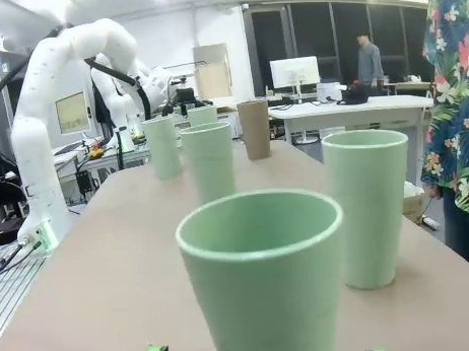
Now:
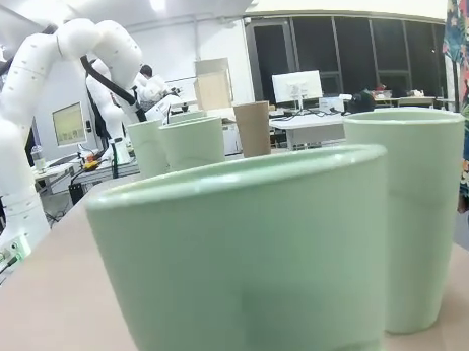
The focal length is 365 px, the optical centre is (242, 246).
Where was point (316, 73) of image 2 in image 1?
[313, 59]
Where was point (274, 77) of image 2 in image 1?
[272, 63]
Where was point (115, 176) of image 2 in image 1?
[120, 164]
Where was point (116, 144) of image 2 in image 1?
[120, 132]
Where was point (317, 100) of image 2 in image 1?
[314, 86]
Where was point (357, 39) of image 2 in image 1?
[355, 24]
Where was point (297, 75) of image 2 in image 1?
[295, 61]
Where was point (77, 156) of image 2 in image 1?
[81, 144]
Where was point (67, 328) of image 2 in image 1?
[111, 290]
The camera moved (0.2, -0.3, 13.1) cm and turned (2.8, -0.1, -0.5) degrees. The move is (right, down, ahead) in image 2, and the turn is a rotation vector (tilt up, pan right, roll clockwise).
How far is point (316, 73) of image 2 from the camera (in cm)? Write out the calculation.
In image 1: (313, 59)
Lens distortion: too large to triangulate
Depth by eye ≈ 464.4 cm
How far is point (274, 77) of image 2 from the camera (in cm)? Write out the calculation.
In image 1: (272, 63)
Lens distortion: too large to triangulate
Depth by eye ≈ 465.2 cm
